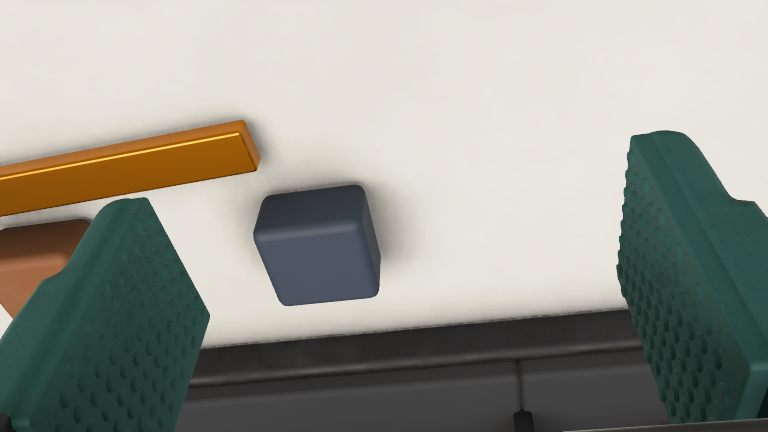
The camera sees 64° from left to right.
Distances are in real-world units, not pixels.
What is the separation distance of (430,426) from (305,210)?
0.810 feet

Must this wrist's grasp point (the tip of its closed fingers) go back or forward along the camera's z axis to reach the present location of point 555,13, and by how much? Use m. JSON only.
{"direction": "forward", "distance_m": 0.239}

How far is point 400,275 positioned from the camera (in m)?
0.518

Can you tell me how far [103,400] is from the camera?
0.104m

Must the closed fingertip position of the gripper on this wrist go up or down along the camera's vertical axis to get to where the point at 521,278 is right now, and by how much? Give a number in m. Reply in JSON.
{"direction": "down", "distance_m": 0.048}

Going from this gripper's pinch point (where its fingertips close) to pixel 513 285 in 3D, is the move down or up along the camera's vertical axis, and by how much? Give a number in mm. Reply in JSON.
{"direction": "down", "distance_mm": 55}

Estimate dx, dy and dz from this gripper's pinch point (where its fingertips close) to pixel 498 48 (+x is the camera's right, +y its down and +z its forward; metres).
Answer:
(0.070, -0.110, 0.255)

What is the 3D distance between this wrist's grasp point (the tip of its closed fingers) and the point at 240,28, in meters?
0.293

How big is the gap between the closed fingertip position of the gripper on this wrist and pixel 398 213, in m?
0.343

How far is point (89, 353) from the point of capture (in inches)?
3.94

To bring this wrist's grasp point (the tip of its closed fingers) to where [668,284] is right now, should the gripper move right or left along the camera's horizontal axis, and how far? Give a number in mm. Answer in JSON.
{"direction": "right", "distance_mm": 44}

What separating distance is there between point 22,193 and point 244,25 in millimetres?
215

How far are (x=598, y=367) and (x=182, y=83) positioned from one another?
0.385m

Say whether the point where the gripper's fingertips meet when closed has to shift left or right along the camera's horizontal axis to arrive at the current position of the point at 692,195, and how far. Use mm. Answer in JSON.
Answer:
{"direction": "right", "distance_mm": 47}

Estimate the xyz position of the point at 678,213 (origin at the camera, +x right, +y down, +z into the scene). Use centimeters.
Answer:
(4.6, 0.0, 9.5)

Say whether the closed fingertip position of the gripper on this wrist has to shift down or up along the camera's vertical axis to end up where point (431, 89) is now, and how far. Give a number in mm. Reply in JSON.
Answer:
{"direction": "up", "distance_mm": 88}

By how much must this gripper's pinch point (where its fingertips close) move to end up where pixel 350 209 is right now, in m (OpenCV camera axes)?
(-0.025, -0.009, 0.297)

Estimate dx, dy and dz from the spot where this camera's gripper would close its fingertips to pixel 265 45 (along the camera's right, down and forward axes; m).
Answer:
(-0.077, -0.113, 0.257)

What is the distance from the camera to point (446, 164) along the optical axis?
1.456 ft

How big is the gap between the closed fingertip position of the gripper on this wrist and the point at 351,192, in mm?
314
